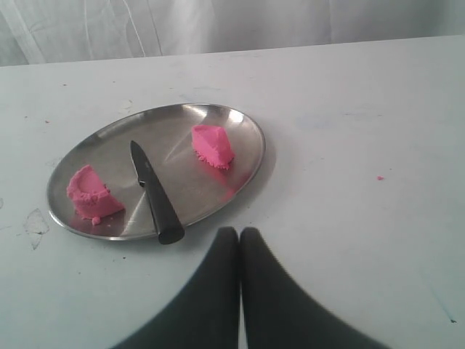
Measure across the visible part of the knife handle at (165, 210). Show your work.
True size ≈ 2.0 cm
Edge pixels: (152, 214), (173, 208)
Size in the image = √((173 − 152)² + (214 − 208)²) = 22 px
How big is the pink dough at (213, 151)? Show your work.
True size ≈ 5.0 cm
Edge pixels: (213, 126), (213, 166)
Size in the image = 166 − 126 = 40 px
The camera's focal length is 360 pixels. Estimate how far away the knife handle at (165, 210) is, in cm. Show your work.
Distance from the camera = focal length × true size / size in the image = 360 × 2.0 / 22 = 32.7 cm
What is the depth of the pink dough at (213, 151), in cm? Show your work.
Distance from the camera = focal length × true size / size in the image = 360 × 5.0 / 40 = 45.0 cm
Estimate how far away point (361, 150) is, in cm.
40.6
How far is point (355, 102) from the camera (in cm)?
49.0
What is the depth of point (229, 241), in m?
0.101
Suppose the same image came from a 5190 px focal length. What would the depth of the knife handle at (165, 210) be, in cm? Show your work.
Distance from the camera = focal length × true size / size in the image = 5190 × 2.0 / 22 = 471.8 cm
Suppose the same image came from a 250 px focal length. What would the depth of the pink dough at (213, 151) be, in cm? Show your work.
Distance from the camera = focal length × true size / size in the image = 250 × 5.0 / 40 = 31.2 cm
